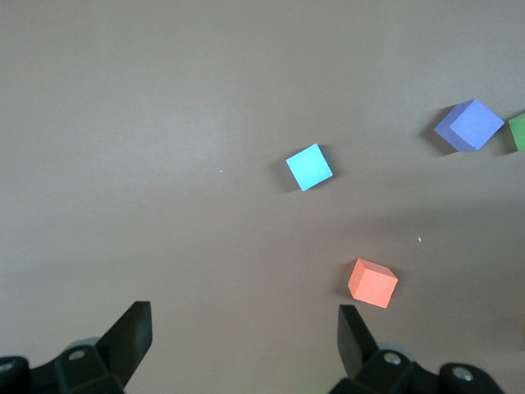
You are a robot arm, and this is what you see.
Is the width of the orange block located at (372, 282) above 20 cm? Write 1 for yes and 0 for no.
0
Depth to the purple block located at (471, 123), please. No need to be exact.
51 cm.
What is the depth value of the orange block located at (372, 282)? No need to be exact.
56 cm.
distance camera the light blue matte foam cube located at (308, 166)
No need to be exact.
54 cm.
how wide would u say the light blue matte foam cube located at (308, 166) is
No need to be exact.
6 cm.
